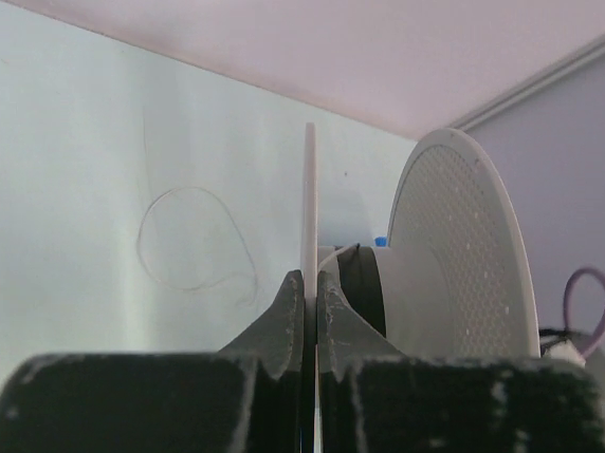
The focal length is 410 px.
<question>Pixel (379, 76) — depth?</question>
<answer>74.5cm</answer>
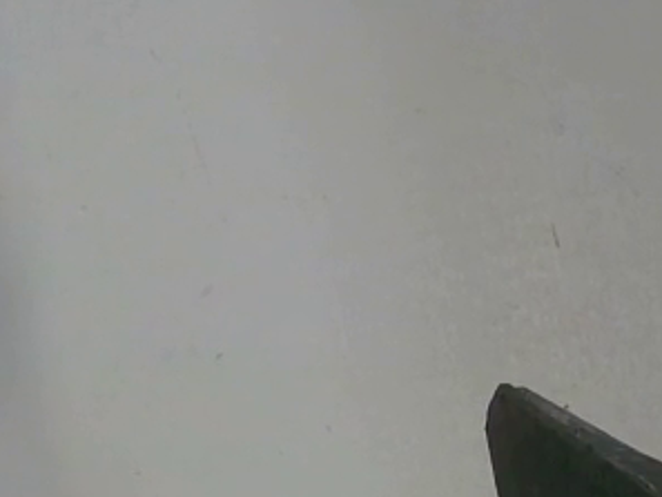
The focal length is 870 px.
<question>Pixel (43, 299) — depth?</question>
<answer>34.5cm</answer>
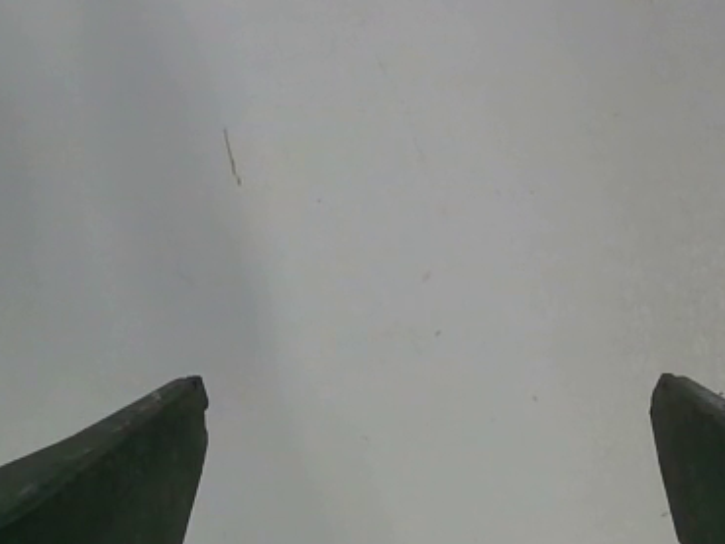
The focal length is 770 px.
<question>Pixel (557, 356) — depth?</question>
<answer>35.7cm</answer>
